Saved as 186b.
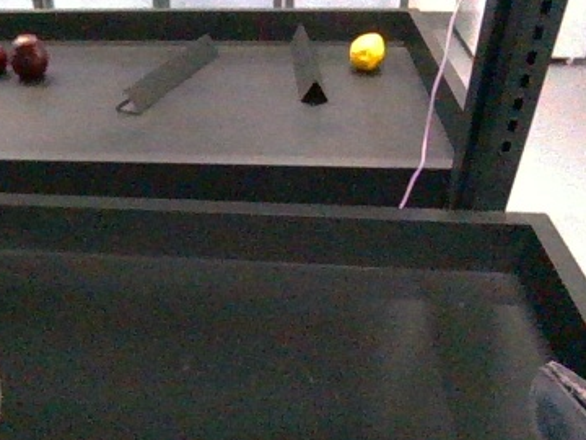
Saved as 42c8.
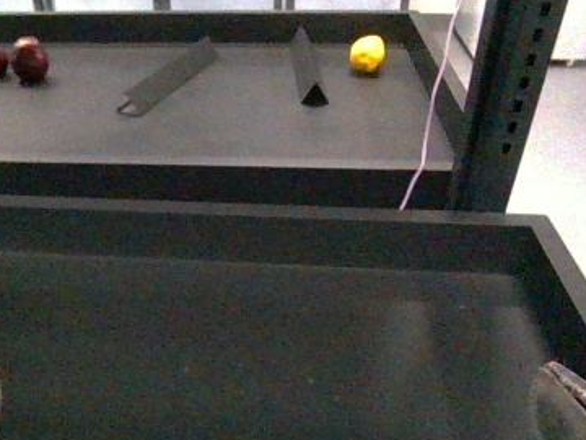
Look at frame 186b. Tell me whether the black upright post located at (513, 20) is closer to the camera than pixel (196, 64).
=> yep
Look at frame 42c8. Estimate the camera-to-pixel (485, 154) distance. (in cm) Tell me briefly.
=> Relative to the camera, pixel (485, 154) sits at a depth of 76.3 centimeters.
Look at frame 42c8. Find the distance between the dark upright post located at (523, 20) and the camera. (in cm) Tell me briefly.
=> From the lens, the dark upright post located at (523, 20) is about 66.8 centimeters away.
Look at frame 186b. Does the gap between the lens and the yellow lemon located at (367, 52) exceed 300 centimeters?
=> nope
